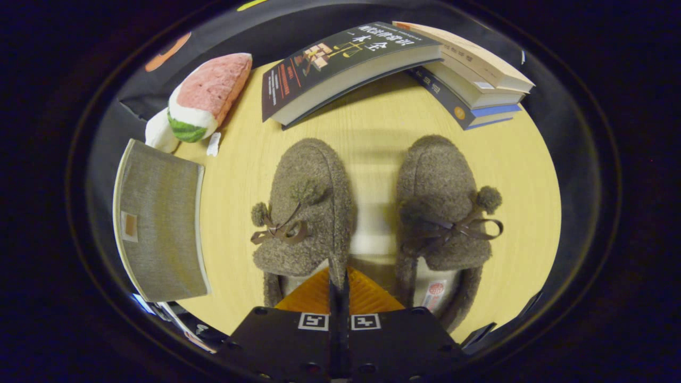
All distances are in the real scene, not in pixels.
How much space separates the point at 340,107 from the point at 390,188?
0.154m

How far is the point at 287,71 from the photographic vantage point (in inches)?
7.46

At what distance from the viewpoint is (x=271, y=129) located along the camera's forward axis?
235 mm

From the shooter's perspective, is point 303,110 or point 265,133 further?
point 265,133

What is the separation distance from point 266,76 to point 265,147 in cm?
17.3

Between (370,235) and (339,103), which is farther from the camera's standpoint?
(339,103)

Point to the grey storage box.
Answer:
(156, 218)

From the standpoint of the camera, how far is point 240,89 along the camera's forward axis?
0.804ft

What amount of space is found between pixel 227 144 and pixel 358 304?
323 mm

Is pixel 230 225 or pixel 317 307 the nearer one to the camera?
pixel 317 307

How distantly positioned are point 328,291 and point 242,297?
0.196m

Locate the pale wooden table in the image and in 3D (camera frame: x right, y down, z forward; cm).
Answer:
(372,127), at (3.5, -10.1, 20.8)

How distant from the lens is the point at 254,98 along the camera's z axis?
0.264 metres

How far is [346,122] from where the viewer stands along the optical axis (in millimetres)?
216

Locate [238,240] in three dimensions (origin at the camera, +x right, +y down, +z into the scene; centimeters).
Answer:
(-15.0, 7.3, 19.8)

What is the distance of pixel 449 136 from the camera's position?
0.611 ft

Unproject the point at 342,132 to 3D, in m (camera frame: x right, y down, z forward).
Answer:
(-0.003, -0.094, 0.213)

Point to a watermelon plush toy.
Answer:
[207, 96]

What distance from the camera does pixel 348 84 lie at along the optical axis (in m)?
0.172

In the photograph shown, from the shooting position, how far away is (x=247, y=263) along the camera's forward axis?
0.619 feet
